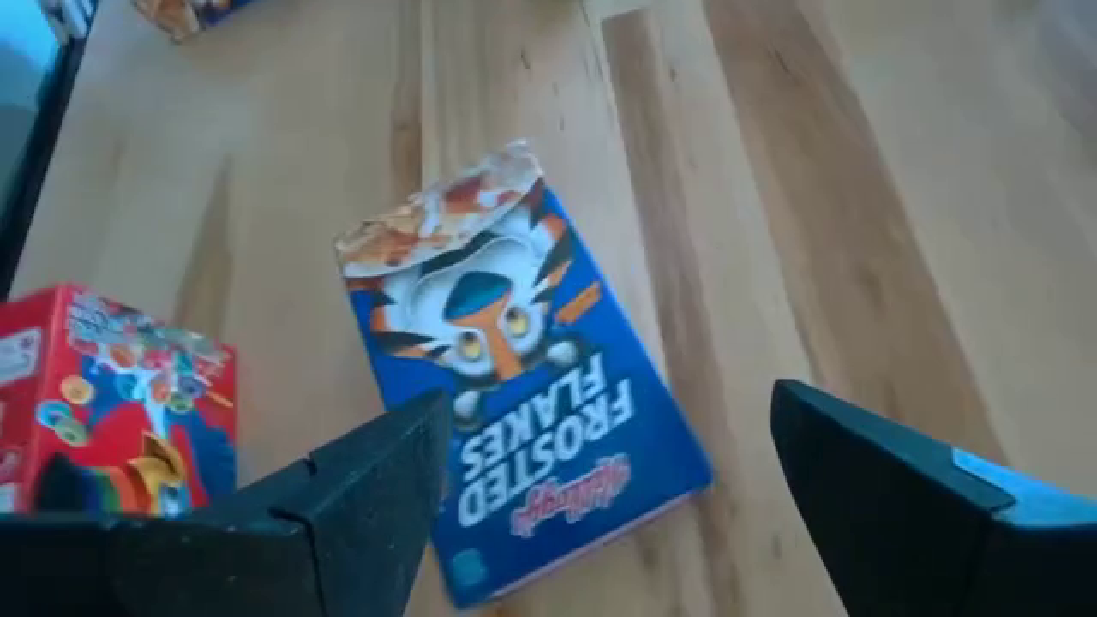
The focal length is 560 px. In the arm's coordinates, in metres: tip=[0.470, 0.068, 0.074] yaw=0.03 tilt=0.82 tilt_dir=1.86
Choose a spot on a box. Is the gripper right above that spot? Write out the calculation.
Box: at (115, 379)
Going straight down, the gripper lands at: (654, 463)
Error right in the picture ≈ -0.157 m
Error up in the picture ≈ 0.022 m
Picture right, in the arm's axes = (cos(yaw), sin(yaw)) = (cos(0.03), sin(0.03)) = (1.000, 0.030)
Picture up, in the arm's axes = (-sin(yaw), cos(yaw)) = (-0.030, 1.000)
Move = error right · picture right + error up · picture up = -0.157 · (1.000, 0.030) + 0.022 · (-0.030, 1.000) = (-0.158, 0.017) m
Target = tip + move = (0.470, 0.068) + (-0.158, 0.017) = (0.312, 0.085) m
Distance to move = √((-0.158)² + 0.017²) = 0.159 m
Lined up (within 0.02 m)? 0.159 ≥ 0.02, so no
